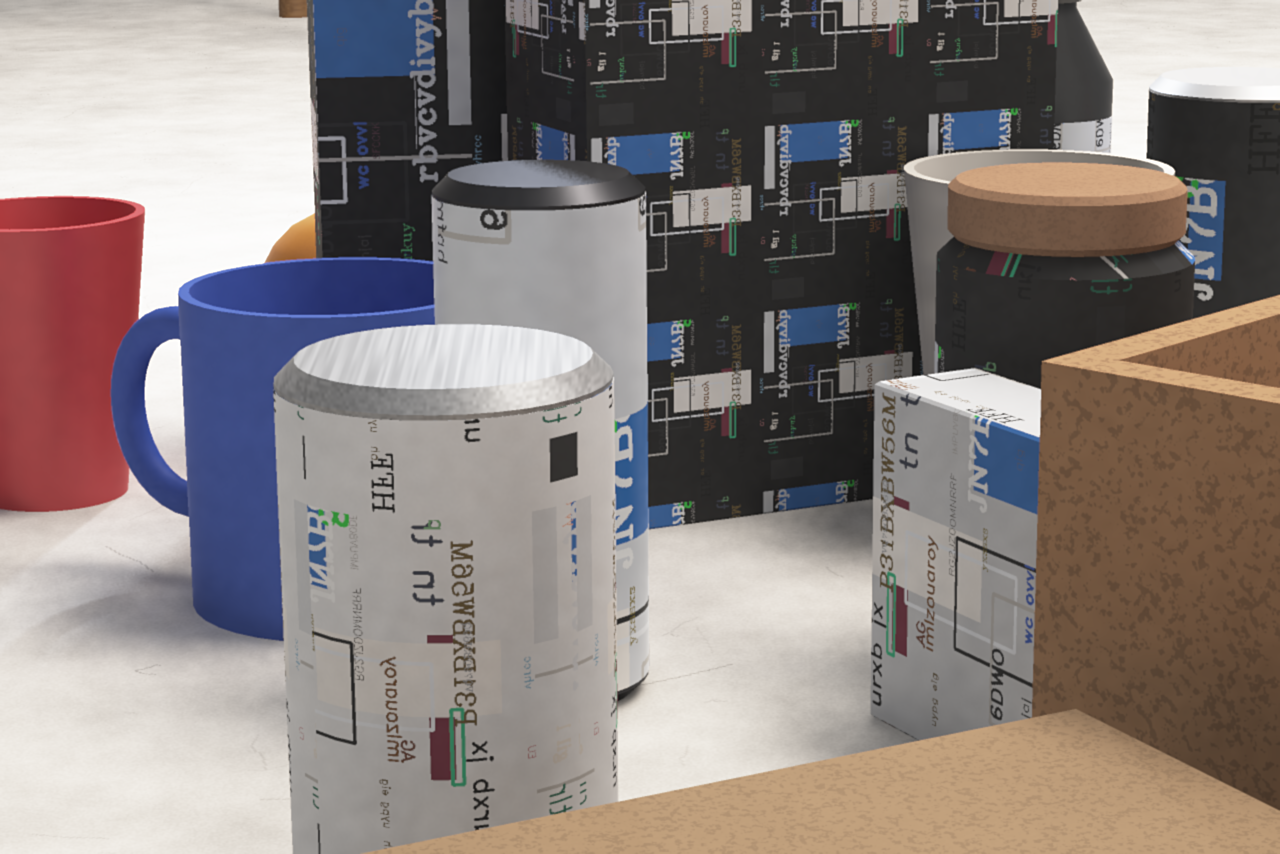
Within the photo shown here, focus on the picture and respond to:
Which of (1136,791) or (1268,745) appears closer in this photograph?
(1136,791)

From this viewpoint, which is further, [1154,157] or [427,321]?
[1154,157]

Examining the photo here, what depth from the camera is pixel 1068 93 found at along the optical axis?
1.097m

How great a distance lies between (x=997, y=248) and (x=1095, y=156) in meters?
0.189

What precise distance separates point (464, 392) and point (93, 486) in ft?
1.323

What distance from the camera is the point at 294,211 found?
56.63 inches

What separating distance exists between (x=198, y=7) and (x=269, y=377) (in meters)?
1.911

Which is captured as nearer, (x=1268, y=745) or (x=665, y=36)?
(x=1268, y=745)

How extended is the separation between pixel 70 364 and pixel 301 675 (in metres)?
0.358

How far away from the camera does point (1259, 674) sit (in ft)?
1.672

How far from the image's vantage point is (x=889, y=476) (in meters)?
0.664

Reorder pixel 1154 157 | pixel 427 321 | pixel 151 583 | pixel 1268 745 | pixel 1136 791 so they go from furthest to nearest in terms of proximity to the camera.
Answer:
pixel 1154 157 → pixel 151 583 → pixel 427 321 → pixel 1268 745 → pixel 1136 791

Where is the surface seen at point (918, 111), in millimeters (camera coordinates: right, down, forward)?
(87, -99, 857)

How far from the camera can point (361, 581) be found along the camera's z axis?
1.678 feet

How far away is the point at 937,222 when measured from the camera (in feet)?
2.665

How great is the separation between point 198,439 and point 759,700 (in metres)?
0.174

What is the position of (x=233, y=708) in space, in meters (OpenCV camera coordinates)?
(-0.103, 0.072, 0.695)

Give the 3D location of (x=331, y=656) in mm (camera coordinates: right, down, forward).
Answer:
(-59, 44, 519)

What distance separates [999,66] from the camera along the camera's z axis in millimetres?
866

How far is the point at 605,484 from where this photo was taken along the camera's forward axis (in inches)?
20.74

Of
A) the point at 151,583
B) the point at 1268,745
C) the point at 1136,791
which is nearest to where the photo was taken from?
the point at 1136,791

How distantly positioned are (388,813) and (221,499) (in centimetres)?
24.2

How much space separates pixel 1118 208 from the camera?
0.672 m
